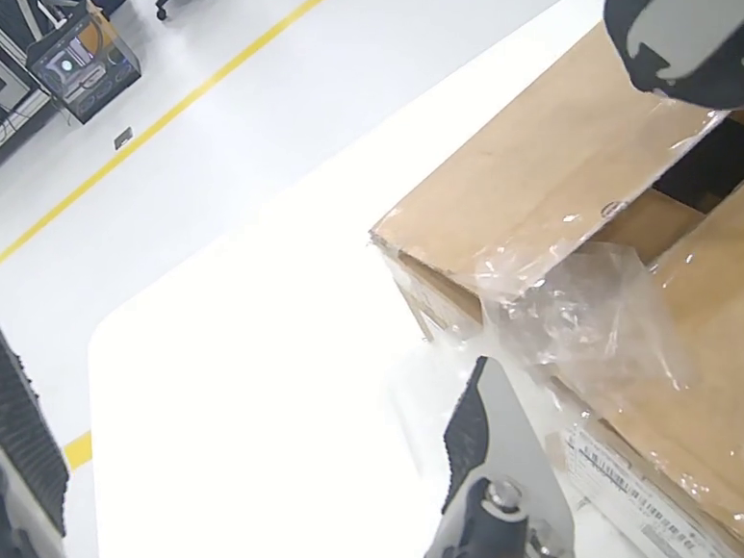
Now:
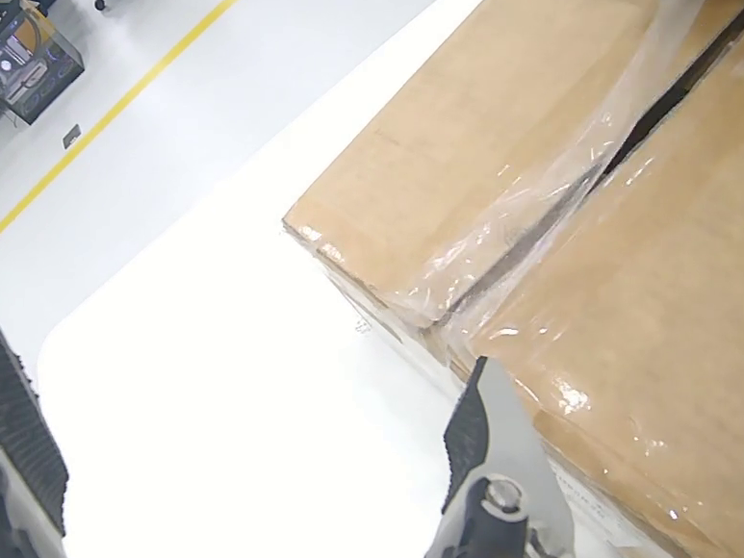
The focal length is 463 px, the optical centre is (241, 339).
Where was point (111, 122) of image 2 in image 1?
[162, 128]
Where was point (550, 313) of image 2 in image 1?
[658, 336]
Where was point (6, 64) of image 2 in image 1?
[66, 65]
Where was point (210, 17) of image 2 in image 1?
[268, 34]
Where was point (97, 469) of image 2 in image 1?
[137, 461]
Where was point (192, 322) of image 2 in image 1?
[244, 325]
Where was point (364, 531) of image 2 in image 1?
[413, 549]
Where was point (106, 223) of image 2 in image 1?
[148, 225]
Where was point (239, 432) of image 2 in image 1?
[287, 437]
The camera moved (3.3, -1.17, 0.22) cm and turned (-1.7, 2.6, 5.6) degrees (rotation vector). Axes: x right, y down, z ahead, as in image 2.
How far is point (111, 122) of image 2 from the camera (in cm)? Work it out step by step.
Same point in image 1: (162, 128)
Lens distortion: small
Without the rotation = (162, 128) rotated by (1.7, -2.6, -5.6) degrees = (117, 119)
Disparity in x = 117 - 111 = 6 px, too small to triangulate
Estimated depth ~ 223.6 cm
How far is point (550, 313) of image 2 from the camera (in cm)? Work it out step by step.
Same point in image 1: (658, 336)
Lens distortion: too large to triangulate
Estimated depth ~ 17.6 cm
